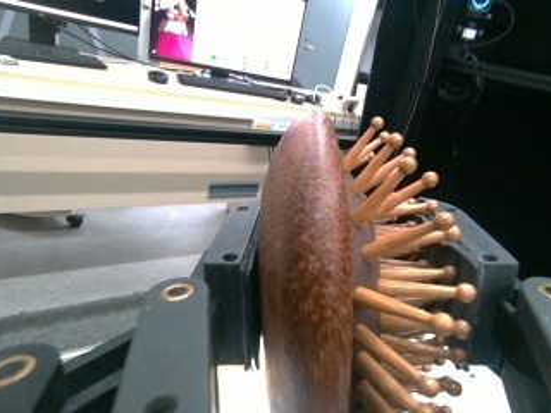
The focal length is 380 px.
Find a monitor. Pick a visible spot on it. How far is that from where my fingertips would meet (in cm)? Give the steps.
Where the fingertips would meet: pixel (337, 231), depth: about 11.4 cm
Monitor: pixel (229, 36), depth: about 151.1 cm
Forward = object depth - fingertip depth = 151.1 - 11.4 = 139.7 cm
Right of the fingertips: about -31.7 cm
Down from the fingertips: about -69.7 cm
Distance = sqrt(forward^2 + right^2 + down^2) = sqrt(139.7^2 + (-31.7)^2 + (-69.7)^2) = 159.3 cm
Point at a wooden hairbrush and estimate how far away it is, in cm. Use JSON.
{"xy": [346, 293], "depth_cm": 6.9}
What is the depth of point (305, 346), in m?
0.07
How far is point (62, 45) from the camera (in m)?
1.41
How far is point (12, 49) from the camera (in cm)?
115.0
